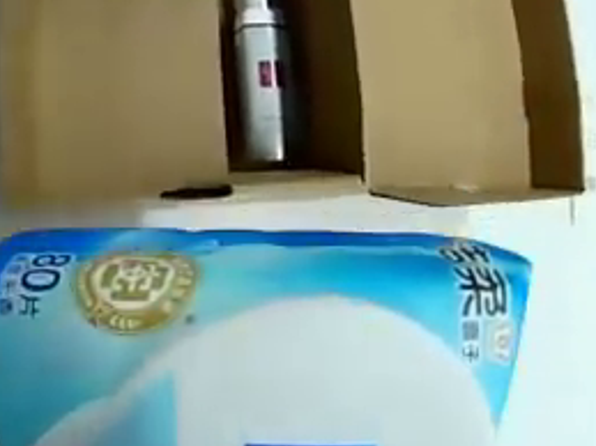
### Estimate depth: the box near (109, 81). In meters, please. Digits only.
0.252

### Quick one: depth of the spot at pixel (594, 102)? In meters, please. Digits only.
0.426

### In the actual world, the spot at pixel (357, 274) is how far from the box near (109, 81)? In meters, please. Digits only.
0.231

### How far apart, point to point, are the spot at pixel (288, 408) and the spot at pixel (169, 221)? In meters, please. Digits only.
0.227

### Between the spot at pixel (594, 102) and the spot at pixel (560, 3), what's the distance? In meters, please. Digits only.
0.214

### Work out how far the spot at pixel (169, 221) is from the camera's viewpoint. In meters, please. Digits only.
0.273

### Which is the closer of the two, the spot at pixel (505, 304) or the spot at pixel (150, 118)?
spot at pixel (505, 304)

### Find the depth of the spot at pixel (288, 408). In meters, please. Digits only.
0.059

